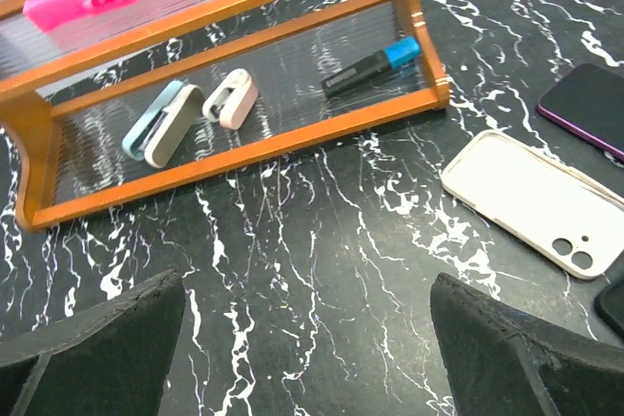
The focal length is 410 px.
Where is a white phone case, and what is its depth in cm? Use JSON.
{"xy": [548, 204], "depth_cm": 35.1}
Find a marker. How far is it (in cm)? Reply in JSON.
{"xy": [399, 52], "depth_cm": 41.8}
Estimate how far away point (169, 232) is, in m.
0.447
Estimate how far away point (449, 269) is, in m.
0.354
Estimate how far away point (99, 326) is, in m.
0.093
